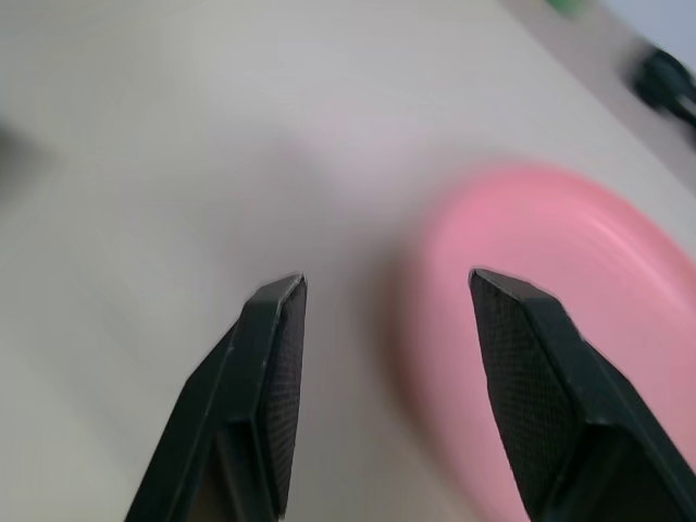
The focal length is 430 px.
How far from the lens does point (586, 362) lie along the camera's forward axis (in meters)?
0.063

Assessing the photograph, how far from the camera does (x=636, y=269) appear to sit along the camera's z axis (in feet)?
0.817

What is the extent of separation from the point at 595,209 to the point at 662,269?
0.174 feet

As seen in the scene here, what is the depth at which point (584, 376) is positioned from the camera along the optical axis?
6.2 cm

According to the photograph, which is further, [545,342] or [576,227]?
[576,227]

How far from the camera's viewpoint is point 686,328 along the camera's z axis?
23.9 centimetres

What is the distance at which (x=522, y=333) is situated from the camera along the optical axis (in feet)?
0.239

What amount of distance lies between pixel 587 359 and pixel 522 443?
19 millimetres

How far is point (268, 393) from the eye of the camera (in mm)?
64

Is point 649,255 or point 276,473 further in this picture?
point 649,255

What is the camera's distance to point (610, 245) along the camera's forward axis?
0.821ft

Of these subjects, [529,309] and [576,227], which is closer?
[529,309]

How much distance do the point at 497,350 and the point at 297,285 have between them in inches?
1.68

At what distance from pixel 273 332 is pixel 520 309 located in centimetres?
4.3

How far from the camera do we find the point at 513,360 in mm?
76

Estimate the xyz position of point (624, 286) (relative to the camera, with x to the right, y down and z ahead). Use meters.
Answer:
(0.160, 0.015, 0.239)

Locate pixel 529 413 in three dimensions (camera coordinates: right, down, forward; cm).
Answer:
(3.1, 2.5, 7.0)

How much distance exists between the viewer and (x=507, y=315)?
0.080 meters

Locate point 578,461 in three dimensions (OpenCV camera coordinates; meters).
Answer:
(0.034, 0.029, 0.060)

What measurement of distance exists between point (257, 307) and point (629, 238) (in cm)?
26.1

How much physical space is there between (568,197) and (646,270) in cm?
6.3
